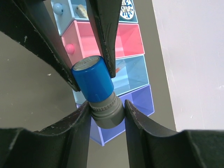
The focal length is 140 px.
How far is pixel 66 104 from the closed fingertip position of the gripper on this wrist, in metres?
0.167

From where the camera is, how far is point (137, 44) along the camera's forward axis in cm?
34.4

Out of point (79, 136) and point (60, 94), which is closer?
point (79, 136)

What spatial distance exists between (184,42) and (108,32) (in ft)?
1.430

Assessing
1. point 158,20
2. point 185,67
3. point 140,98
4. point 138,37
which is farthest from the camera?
point 158,20

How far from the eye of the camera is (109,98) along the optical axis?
0.382 feet

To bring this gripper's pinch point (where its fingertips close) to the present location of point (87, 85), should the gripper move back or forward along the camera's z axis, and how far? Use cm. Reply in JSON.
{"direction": "back", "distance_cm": 4.5}

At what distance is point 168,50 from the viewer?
1.591 ft

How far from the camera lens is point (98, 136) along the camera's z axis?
0.820ft

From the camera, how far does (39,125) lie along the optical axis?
255mm

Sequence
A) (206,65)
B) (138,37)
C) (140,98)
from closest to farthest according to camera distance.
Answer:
1. (138,37)
2. (140,98)
3. (206,65)

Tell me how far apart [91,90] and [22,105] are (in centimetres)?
19.9

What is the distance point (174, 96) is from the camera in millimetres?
510

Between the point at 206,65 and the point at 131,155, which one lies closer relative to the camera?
the point at 131,155

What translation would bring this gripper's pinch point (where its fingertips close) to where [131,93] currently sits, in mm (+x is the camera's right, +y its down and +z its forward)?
(61, 5, 241)

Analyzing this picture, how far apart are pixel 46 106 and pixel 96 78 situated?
205 mm

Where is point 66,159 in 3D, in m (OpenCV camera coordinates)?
(-0.021, 0.034, 0.062)

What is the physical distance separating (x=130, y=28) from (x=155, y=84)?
0.707ft

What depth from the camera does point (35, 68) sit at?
0.256 metres

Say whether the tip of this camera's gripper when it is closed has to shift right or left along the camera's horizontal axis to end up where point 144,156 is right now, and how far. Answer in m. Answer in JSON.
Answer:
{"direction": "right", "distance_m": 0.018}

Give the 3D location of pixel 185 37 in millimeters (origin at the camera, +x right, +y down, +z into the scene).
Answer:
(234, -153, 433)

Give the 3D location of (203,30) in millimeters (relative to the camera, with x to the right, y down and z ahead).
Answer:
(264, -157, 390)

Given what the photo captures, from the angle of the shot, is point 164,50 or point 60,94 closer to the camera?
point 60,94

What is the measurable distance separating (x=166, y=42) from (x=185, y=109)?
0.251 meters

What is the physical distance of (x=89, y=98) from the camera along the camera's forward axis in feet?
0.367

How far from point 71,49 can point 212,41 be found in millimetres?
384

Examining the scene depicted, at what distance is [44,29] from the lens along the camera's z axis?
0.243 feet
